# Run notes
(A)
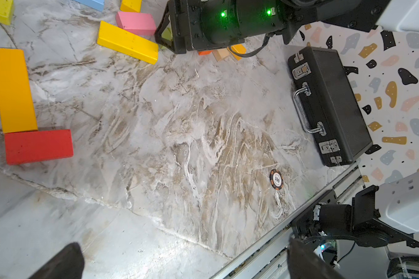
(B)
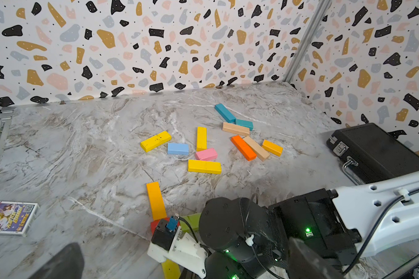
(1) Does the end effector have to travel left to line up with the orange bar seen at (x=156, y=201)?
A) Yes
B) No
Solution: A
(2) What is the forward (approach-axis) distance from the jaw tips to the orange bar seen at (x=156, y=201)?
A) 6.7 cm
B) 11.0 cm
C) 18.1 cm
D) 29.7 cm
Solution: D
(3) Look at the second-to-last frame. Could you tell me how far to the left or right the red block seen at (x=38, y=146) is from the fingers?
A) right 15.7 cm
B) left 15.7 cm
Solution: B
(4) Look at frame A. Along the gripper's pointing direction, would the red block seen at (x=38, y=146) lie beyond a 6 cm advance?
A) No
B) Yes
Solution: B
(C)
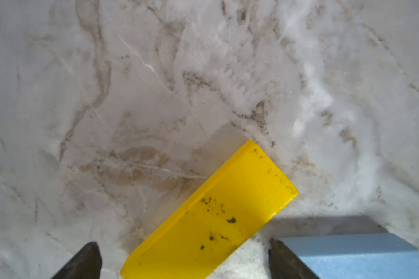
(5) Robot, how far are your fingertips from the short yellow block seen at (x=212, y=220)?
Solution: 1.8 cm.
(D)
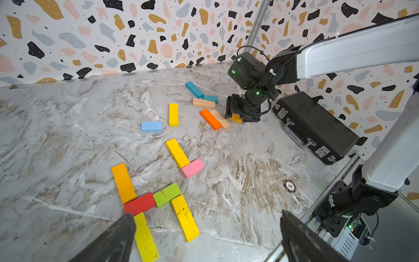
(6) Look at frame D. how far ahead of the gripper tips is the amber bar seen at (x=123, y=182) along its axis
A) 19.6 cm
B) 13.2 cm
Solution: A
